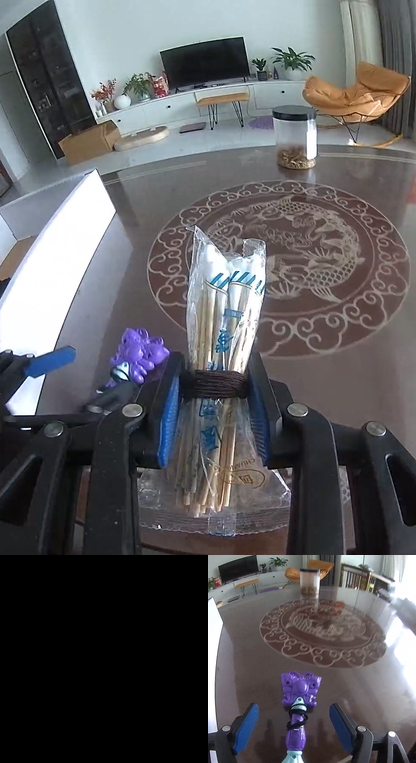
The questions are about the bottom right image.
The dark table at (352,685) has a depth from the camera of 7 inches.
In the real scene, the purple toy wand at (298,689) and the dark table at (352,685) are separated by 4 inches, point to point.
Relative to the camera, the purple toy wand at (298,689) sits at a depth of 5 inches.
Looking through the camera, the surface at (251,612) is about 12 inches away.
